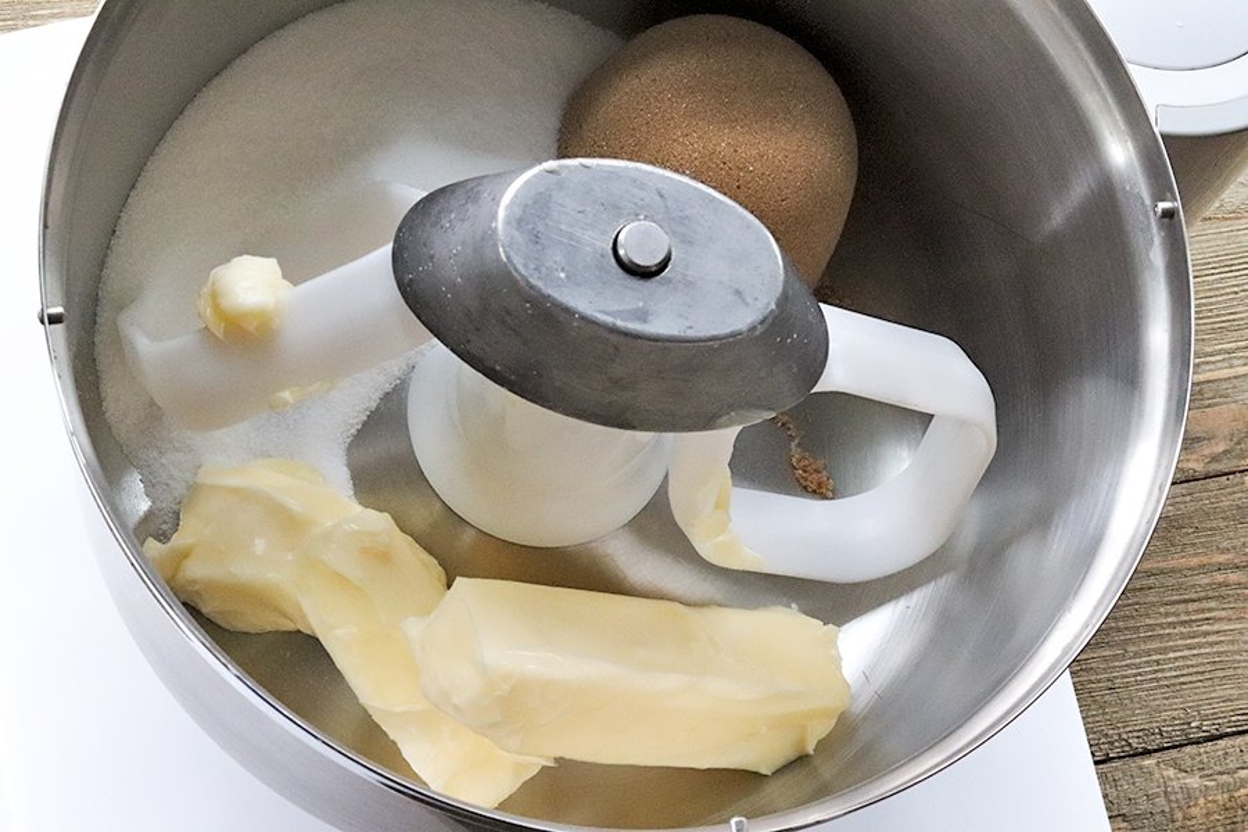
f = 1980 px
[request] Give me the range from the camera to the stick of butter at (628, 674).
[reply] around 51.8 centimeters
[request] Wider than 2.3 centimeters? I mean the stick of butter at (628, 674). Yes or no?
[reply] yes
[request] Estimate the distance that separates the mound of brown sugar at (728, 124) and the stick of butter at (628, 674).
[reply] around 17.2 centimeters
